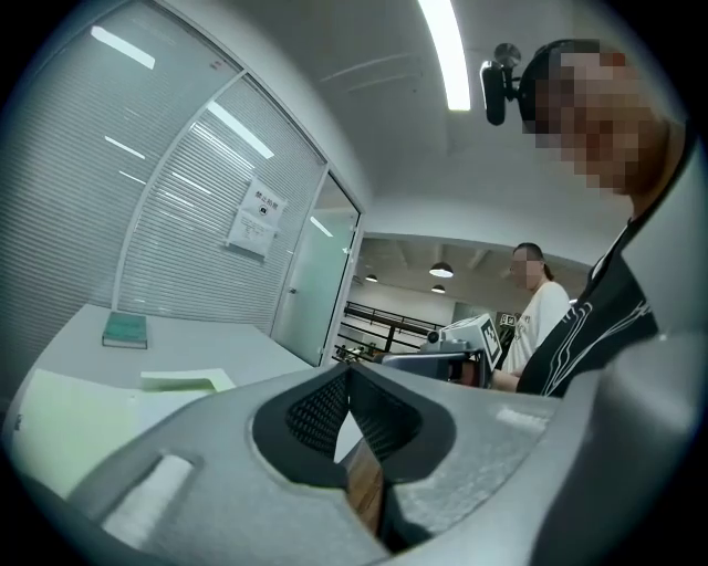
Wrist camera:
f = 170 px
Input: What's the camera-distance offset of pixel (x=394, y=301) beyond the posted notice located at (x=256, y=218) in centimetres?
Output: Approximately 450 cm.
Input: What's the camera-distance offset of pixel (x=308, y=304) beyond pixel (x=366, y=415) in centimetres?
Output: Approximately 213 cm.
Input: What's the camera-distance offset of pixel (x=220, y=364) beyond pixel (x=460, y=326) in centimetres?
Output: Approximately 29 cm.
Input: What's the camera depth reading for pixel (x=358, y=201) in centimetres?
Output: Maybe 215 cm.
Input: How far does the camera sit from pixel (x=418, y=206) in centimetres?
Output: Pixel (x=418, y=206) sits about 219 cm away.
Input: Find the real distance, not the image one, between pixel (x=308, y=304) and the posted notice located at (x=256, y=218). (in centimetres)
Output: Somewhere around 141 cm.
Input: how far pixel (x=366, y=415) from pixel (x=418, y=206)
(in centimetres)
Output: Around 259 cm, point to point.
